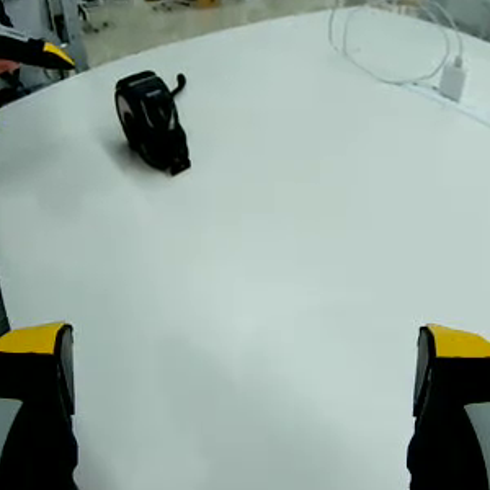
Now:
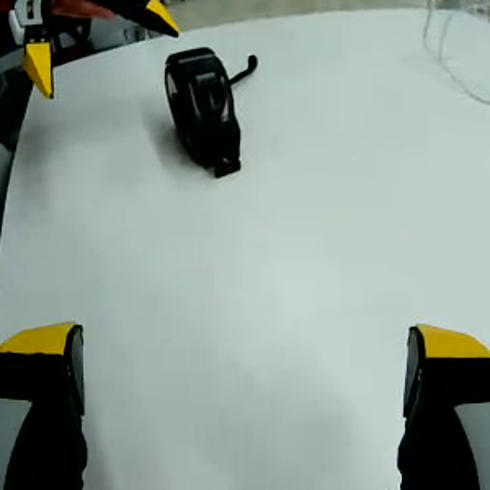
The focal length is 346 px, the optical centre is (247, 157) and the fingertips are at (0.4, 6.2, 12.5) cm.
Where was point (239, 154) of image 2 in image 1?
[188, 153]
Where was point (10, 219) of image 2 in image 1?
out of view
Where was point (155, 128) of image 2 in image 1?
[110, 142]
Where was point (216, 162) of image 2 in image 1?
[170, 162]
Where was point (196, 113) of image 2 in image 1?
[150, 125]
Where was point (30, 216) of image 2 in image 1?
[14, 237]
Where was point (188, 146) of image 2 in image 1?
[143, 153]
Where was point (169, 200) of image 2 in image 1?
[131, 204]
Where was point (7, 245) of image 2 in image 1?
[3, 260]
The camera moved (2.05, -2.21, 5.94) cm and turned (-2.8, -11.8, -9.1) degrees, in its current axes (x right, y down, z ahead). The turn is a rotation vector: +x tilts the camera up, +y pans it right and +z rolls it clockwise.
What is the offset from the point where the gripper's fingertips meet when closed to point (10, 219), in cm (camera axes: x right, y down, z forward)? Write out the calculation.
Match in image 1: out of view, so can't triangulate
Depth ≈ 24.3 cm
Right of the camera ≈ -20.2 cm
Down from the camera ≈ 5.3 cm
Offset = (right, down, depth) - fingertips = (-20.2, 5.3, 24.3) - (0.4, 6.2, 12.5) = (-20.6, -0.9, 11.8) cm
Would the fingertips close on that exact spot? no
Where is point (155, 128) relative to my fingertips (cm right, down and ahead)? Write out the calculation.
Match in image 1: (110, 142)
Lens distortion: too large to triangulate
Depth ≈ 34.1 cm
Right of the camera ≈ -9.2 cm
Down from the camera ≈ -3.0 cm
Offset = (right, down, depth) - fingertips = (-9.2, -3.0, 34.1) - (0.4, 6.2, 12.5) = (-9.6, -9.2, 21.6) cm
Would the fingertips close on that exact spot? no
